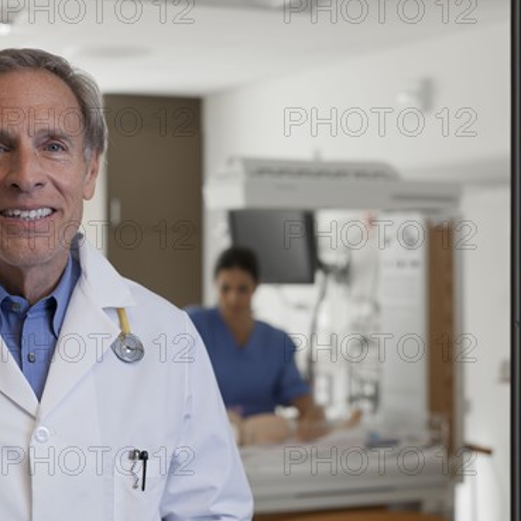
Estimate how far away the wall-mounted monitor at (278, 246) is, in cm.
285.4
